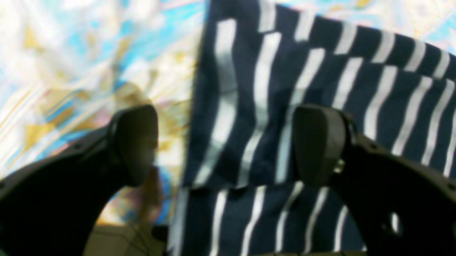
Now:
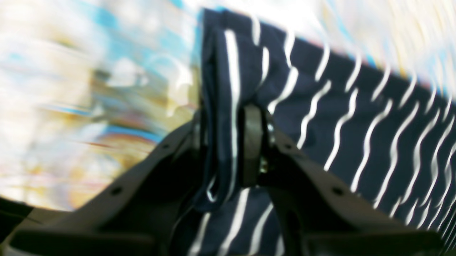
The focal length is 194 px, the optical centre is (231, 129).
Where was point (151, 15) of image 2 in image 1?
out of view
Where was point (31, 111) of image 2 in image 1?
out of view
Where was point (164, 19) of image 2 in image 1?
out of view
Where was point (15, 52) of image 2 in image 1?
out of view
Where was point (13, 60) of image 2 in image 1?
out of view
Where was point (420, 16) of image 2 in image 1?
out of view
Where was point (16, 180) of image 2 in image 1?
out of view
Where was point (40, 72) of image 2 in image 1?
out of view
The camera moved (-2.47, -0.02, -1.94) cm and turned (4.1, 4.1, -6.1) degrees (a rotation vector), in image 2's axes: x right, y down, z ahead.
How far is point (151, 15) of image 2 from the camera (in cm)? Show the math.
In image 1: out of view, so can't triangulate
Estimated depth ≈ 10.7 cm
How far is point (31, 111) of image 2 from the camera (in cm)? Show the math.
In image 1: out of view, so can't triangulate
Estimated depth ≈ 11.0 cm
